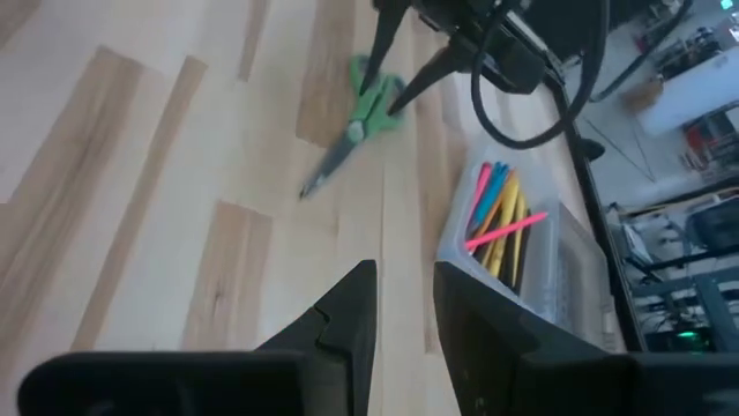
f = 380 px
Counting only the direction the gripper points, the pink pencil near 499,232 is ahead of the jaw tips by 25.5 cm.
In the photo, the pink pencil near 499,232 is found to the right of the gripper.
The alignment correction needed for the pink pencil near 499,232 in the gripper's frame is 11.9 cm right and 10.0 cm down.
